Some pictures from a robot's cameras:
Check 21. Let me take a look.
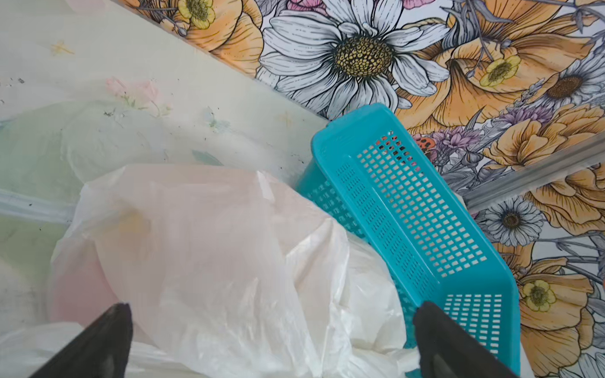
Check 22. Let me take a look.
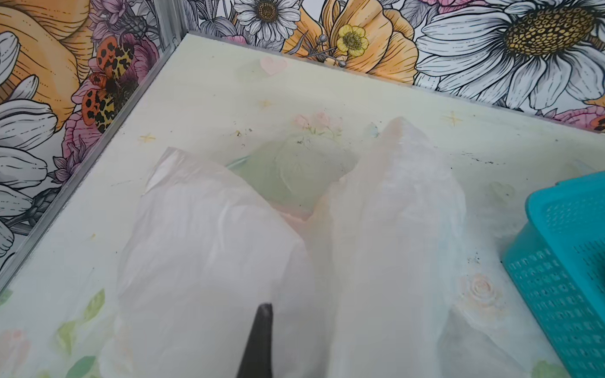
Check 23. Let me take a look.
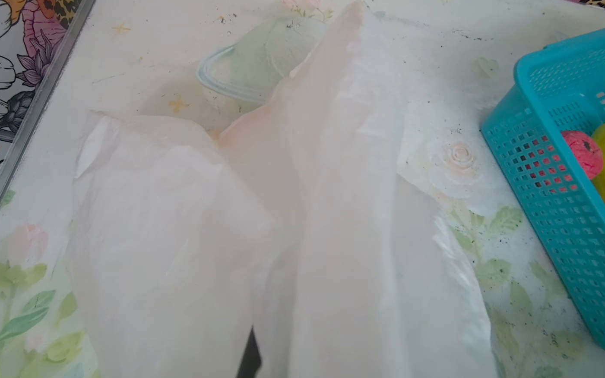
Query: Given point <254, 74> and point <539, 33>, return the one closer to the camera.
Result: point <254, 74>
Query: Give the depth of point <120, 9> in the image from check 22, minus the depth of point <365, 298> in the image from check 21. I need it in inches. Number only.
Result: 6.1
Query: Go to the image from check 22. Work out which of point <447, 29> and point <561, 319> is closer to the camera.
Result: point <561, 319>
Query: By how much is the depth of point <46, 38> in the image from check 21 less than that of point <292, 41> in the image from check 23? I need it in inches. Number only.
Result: 4.6
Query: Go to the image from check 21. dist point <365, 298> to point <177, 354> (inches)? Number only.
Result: 6.0
